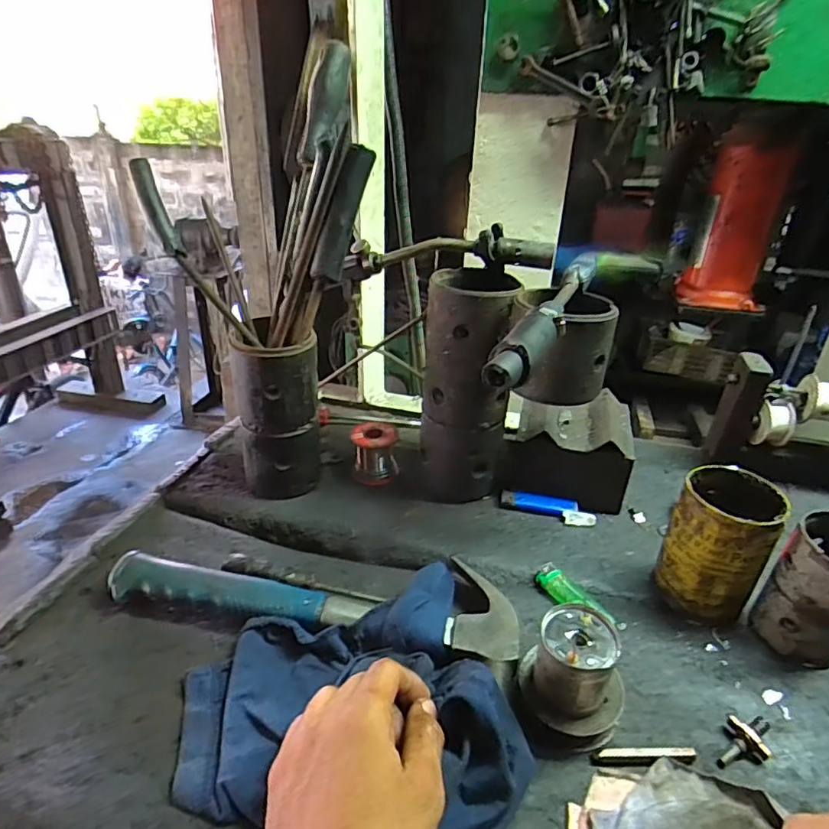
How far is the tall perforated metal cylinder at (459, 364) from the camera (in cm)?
56.1
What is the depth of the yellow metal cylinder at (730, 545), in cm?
46.0
